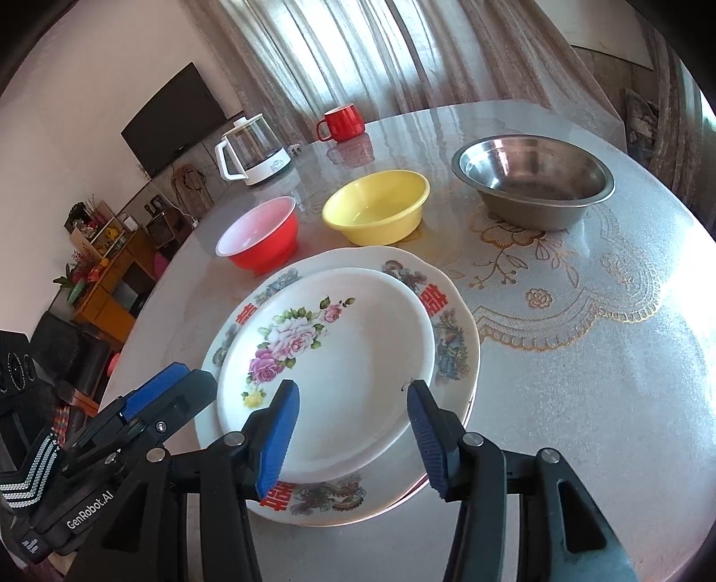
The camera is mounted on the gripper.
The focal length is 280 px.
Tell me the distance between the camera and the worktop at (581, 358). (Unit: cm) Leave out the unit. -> 13.2
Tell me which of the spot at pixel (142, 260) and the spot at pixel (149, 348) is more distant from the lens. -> spot at pixel (142, 260)
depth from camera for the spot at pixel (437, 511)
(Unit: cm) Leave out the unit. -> 11.6
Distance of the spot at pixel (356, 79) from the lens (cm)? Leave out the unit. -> 121.0
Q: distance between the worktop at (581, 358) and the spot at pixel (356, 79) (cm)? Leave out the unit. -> 179.7
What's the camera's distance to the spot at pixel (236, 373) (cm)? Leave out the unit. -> 19.1
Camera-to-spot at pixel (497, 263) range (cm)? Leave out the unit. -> 20.5
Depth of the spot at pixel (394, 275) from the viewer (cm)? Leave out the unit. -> 19.0
